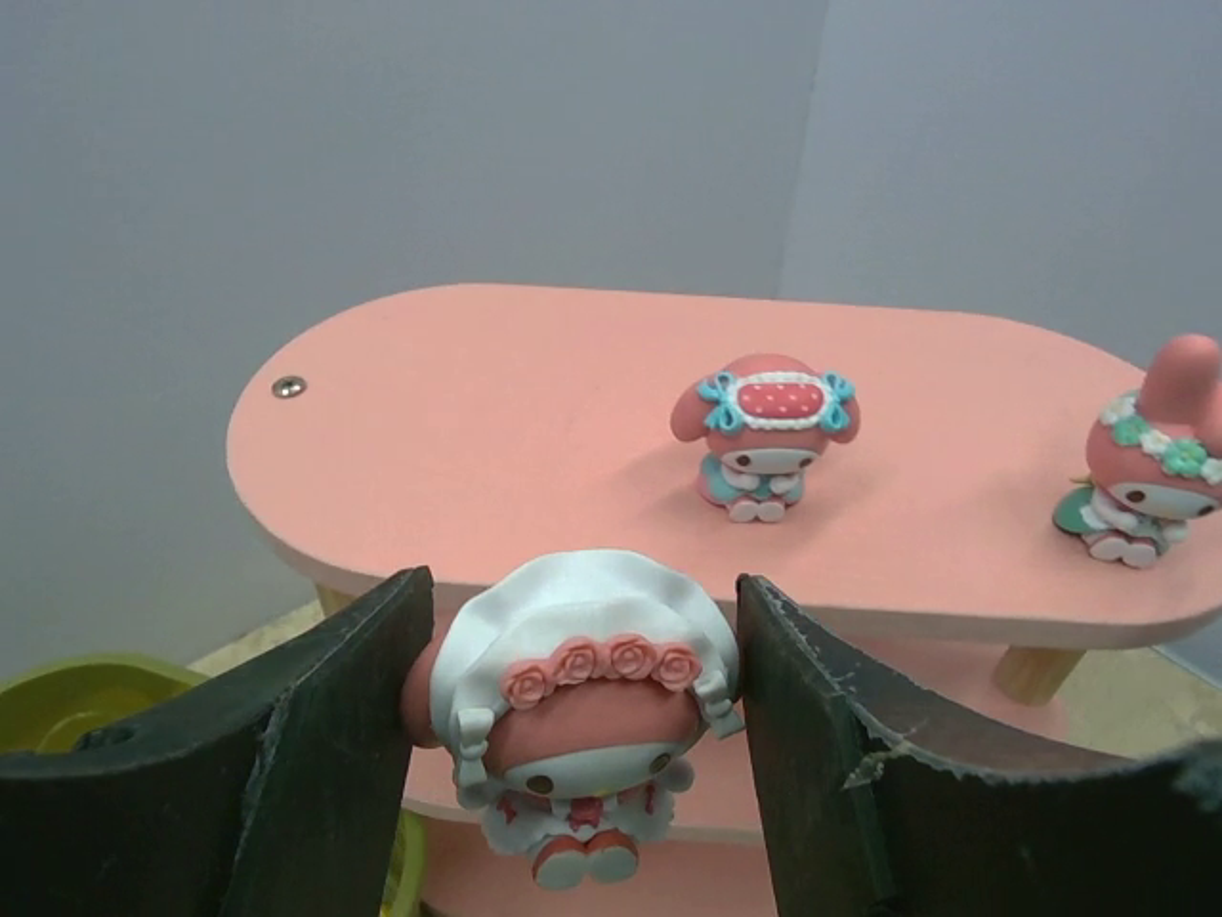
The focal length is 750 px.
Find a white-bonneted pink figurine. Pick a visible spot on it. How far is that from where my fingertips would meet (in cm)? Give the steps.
Where the fingertips would meet: at (581, 588), depth: about 14.8 cm
White-bonneted pink figurine: at (569, 686), depth: about 11.3 cm
Forward = object depth - fingertip depth = 11.3 - 14.8 = -3.5 cm
Right of the fingertips: about 0.0 cm
Down from the fingertips: about 0.9 cm
Total distance = sqrt(forward^2 + right^2 + down^2) = sqrt((-3.5)^2 + 0.0^2 + 0.9^2) = 3.6 cm
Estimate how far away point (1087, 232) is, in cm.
62.3
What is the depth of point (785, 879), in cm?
10.5
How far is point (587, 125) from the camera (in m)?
0.600
